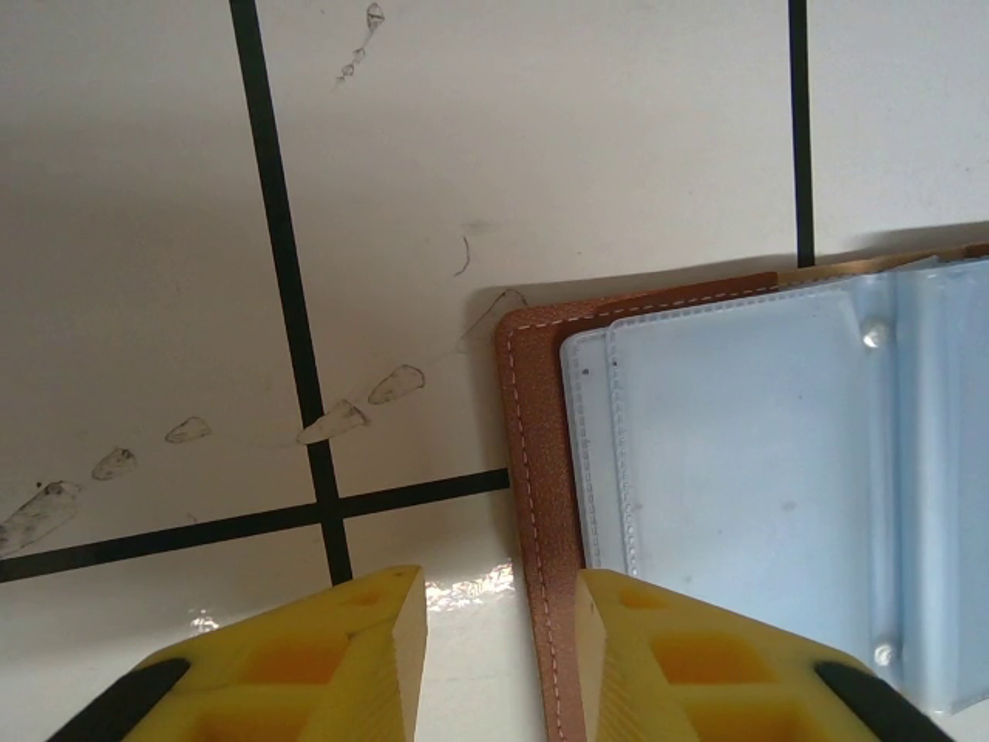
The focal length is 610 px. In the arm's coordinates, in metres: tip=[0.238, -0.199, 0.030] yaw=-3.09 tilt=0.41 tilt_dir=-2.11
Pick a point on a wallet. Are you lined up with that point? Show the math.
Wallet: at (753, 444)
Where the gripper would land: (470, 538)
Offset right in the image ≈ 0.055 m
Offset up in the image ≈ 0.017 m
Image right, in the arm's axes = (cos(yaw), sin(yaw)) = (cos(-3.09), sin(-3.09)) = (-0.999, -0.052)
Image up, in the arm's axes = (-sin(yaw), cos(yaw)) = (0.052, -0.999)
Move = offset right * image right + offset up * image up = 0.055 * (-0.999, -0.052) + 0.017 * (0.052, -0.999) = (-0.054, -0.020) m
New position = tip + move = (0.238, -0.199) + (-0.054, -0.020) = (0.184, -0.219) m
Distance to move = sqrt((-0.054)^2 + (-0.020)^2) = 0.058 m
Lined up (within 0.02 m)? 0.058 >= 0.02, so no
